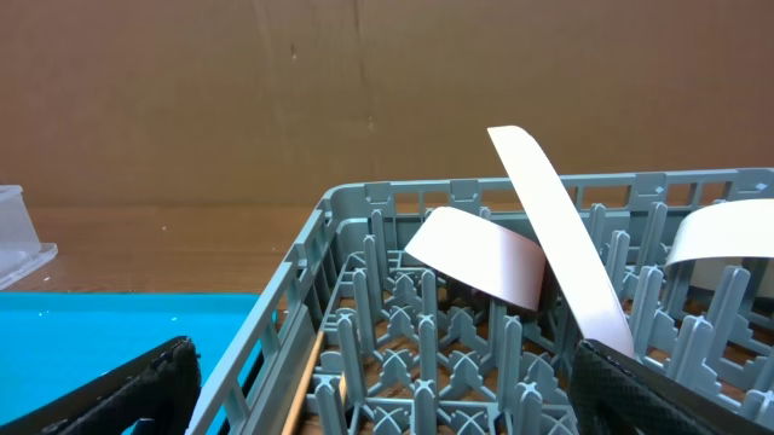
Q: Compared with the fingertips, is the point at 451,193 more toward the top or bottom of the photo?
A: top
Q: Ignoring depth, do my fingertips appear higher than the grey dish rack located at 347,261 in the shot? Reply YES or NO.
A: NO
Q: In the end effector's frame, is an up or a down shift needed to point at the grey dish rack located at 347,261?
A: down
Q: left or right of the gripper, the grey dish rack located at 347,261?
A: left
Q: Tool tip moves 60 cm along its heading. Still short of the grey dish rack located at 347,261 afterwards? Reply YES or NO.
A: NO
